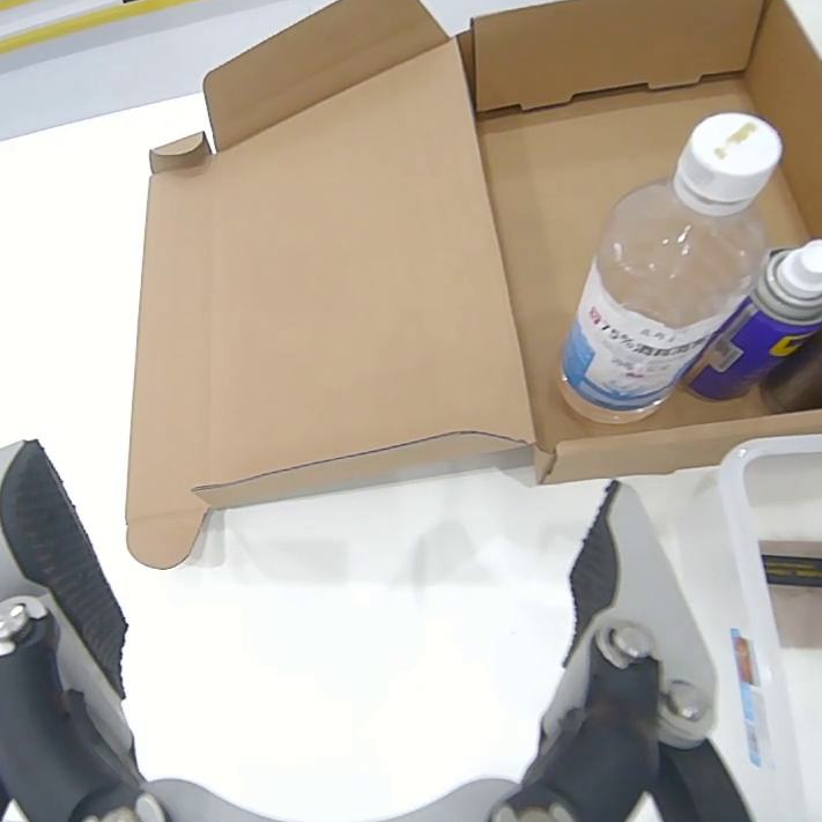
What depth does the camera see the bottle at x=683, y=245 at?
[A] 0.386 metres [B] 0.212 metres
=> [B] 0.212 metres
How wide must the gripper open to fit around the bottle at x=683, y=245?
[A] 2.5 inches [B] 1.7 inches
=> [A] 2.5 inches
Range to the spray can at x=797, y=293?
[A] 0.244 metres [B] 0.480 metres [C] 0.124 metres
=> [A] 0.244 metres
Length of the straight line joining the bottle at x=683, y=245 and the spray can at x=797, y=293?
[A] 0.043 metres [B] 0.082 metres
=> [B] 0.082 metres
